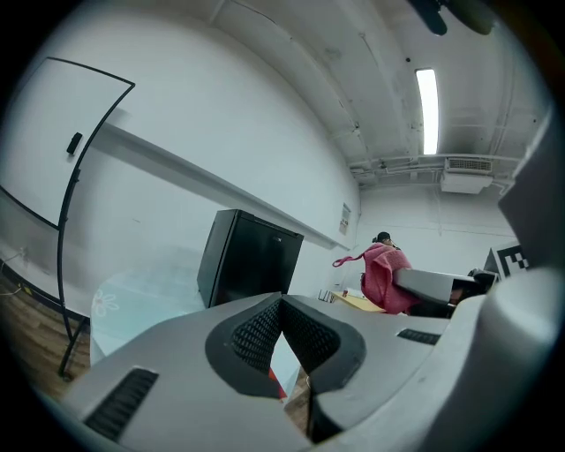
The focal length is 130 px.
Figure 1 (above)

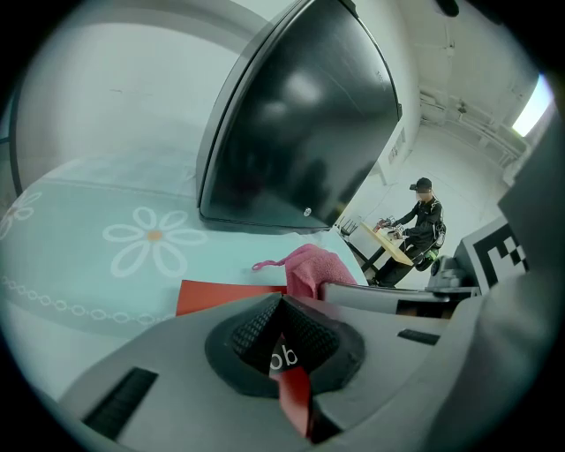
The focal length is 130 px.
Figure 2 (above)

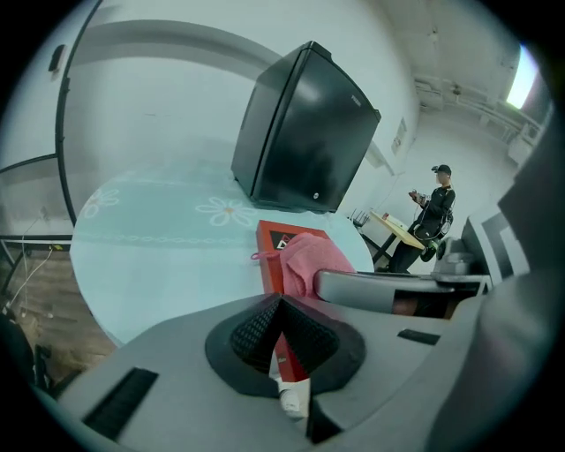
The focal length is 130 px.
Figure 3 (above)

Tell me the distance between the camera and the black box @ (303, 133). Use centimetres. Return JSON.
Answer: {"estimate_cm": 30}
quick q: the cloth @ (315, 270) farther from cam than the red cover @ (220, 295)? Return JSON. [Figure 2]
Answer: {"estimate": true}
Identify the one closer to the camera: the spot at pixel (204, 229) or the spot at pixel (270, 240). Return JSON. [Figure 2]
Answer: {"estimate": "spot at pixel (204, 229)"}
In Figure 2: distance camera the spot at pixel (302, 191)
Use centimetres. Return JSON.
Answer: {"estimate_cm": 26}
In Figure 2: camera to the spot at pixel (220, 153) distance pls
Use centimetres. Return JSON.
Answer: {"estimate_cm": 15}
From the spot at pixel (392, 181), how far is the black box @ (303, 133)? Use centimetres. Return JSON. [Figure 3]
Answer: {"estimate_cm": 288}
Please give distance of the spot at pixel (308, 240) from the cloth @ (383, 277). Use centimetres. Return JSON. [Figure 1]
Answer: {"estimate_cm": 175}
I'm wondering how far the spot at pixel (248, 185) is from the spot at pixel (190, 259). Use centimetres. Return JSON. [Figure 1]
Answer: {"estimate_cm": 74}
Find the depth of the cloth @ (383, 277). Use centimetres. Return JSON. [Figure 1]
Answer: {"estimate_cm": 14}
